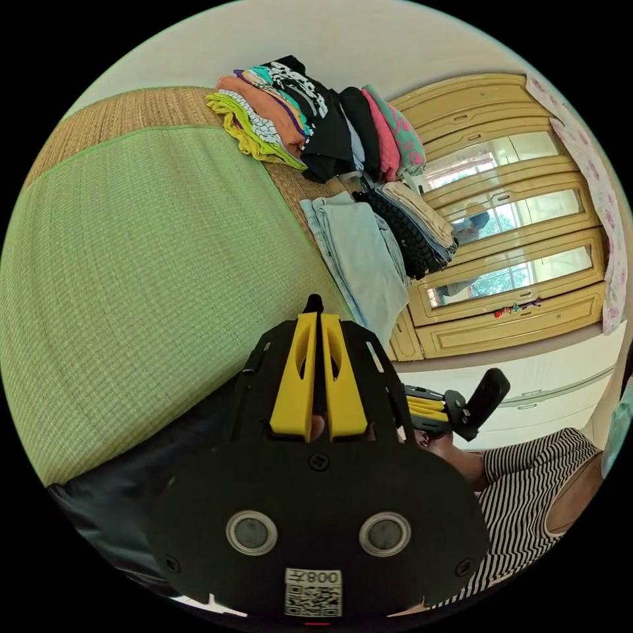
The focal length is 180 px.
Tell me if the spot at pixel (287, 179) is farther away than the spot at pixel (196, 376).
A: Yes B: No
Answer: A
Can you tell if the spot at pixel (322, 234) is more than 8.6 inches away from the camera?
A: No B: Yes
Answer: B
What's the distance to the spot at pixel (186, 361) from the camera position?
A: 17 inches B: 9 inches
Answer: B
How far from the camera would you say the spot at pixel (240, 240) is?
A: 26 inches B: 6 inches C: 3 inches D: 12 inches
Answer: D
